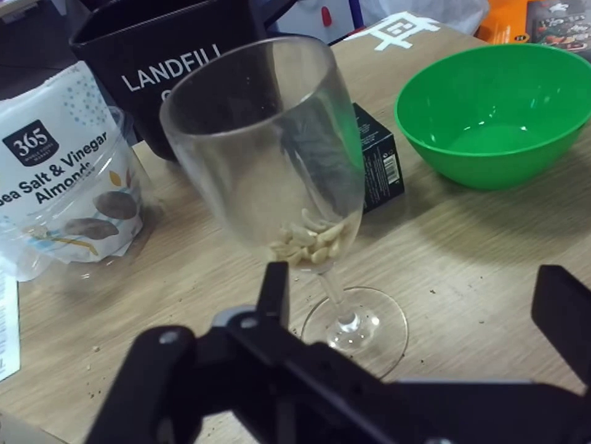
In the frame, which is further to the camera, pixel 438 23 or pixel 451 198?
pixel 438 23

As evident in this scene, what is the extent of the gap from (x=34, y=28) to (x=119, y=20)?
1547 millimetres

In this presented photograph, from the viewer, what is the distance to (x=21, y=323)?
451 mm

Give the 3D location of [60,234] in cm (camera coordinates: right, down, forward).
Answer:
(-21.5, 1.1, 43.3)

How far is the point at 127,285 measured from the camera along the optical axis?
1.462ft

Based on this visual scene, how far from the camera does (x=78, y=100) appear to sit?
41.6cm

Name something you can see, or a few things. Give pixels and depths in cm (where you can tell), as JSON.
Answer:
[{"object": "green bowl", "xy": [494, 102], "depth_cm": 41.6}, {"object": "table", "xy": [466, 314], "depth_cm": 30.5}, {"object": "clear glass", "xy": [290, 172]}]

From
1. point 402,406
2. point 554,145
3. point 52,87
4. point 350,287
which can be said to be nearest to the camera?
point 402,406

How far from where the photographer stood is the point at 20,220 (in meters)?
0.410

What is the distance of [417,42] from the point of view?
0.597m

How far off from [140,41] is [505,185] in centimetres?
35.9

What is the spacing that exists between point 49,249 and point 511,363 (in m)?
0.408

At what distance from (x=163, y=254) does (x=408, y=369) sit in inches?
10.72

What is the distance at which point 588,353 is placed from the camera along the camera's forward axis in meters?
0.123

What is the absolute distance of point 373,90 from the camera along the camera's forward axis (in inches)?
21.68

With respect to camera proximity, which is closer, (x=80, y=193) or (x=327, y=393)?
(x=327, y=393)

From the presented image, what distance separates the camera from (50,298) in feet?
1.522

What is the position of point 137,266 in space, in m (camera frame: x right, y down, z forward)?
(-0.155, 0.044, 0.460)
